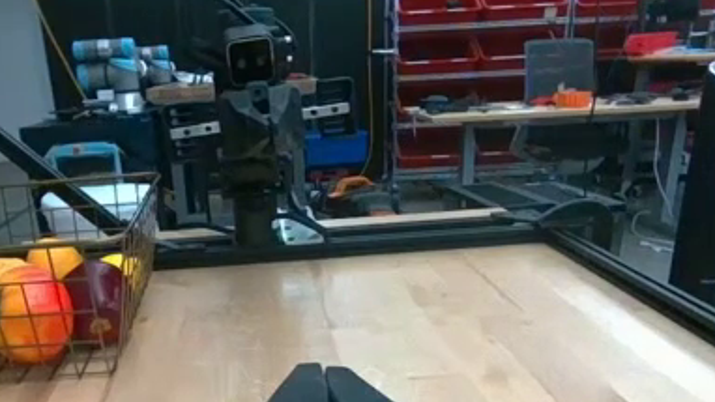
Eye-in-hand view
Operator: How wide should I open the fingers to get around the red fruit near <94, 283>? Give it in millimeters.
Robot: 43mm
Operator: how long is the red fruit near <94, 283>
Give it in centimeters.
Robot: 7.5cm
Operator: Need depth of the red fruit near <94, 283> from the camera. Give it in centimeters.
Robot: 53.6cm
